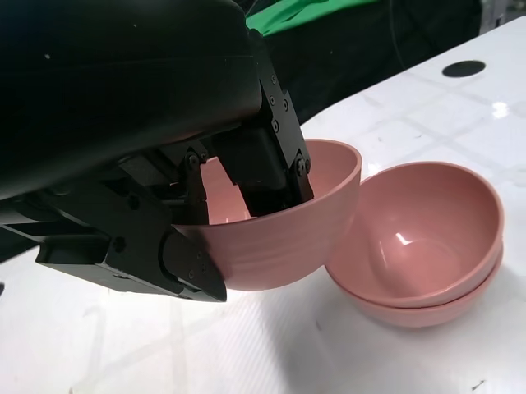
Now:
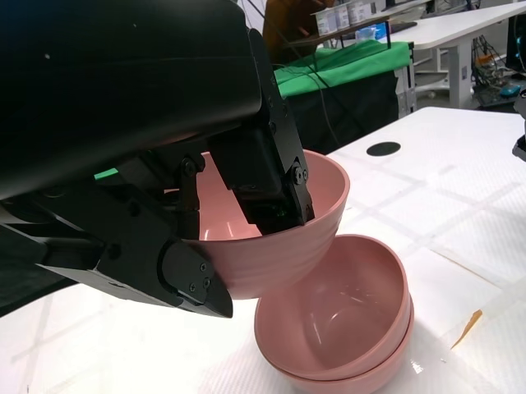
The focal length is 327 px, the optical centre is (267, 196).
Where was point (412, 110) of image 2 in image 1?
[498, 23]
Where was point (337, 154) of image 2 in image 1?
[404, 75]
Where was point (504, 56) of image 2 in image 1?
out of view
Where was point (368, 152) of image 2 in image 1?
[444, 72]
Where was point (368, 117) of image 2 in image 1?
[442, 33]
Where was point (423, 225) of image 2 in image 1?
[508, 157]
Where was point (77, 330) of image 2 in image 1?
hidden
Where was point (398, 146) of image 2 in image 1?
[482, 65]
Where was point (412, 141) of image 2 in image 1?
[499, 61]
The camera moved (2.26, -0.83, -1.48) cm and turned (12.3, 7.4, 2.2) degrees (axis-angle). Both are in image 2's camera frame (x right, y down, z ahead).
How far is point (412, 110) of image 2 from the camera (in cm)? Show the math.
In image 1: (498, 23)
Lens distortion: small
Corrected for the turn = (498, 23) rotated by (-12.3, -7.4, -2.2) degrees = (420, 107)
Disparity in x = 420 - 412 = 8 px, too small to triangulate
Depth ≈ 107.0 cm
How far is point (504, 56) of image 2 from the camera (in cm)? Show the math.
In image 1: out of view, so can't triangulate
Depth ≈ 294.5 cm
